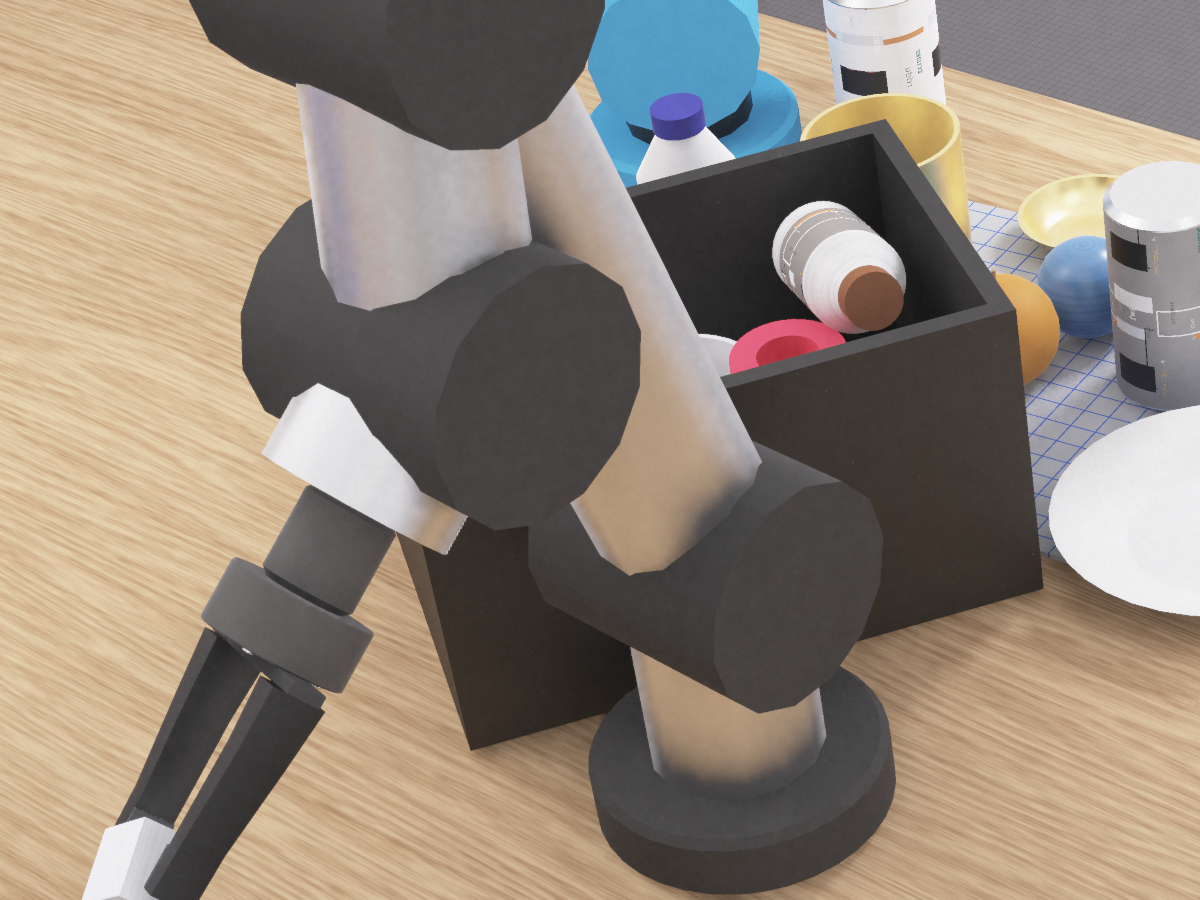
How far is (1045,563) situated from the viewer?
5.504 feet

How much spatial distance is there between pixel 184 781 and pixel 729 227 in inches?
20.50

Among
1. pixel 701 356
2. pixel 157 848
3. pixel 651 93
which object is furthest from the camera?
pixel 651 93

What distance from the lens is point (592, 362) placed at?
50.56 inches

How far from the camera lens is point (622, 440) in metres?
1.370

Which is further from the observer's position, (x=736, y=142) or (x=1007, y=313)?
(x=736, y=142)

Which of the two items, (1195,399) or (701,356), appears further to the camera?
(1195,399)

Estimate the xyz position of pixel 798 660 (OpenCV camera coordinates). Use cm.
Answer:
(8.8, 9.4, 146.2)

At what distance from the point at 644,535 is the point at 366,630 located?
16.0cm

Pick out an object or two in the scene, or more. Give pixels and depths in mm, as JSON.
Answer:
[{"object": "bottle", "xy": [840, 268], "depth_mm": 1621}]

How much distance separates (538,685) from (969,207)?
19.67 inches

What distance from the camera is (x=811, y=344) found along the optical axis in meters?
1.646

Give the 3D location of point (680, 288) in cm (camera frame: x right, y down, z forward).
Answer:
(4.2, -8.5, 173.5)

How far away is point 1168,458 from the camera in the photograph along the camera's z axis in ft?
5.612

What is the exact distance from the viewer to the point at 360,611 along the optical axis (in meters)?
1.735

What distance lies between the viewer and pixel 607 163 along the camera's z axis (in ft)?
4.291

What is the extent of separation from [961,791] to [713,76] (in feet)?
1.850

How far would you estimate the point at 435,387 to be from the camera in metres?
1.233
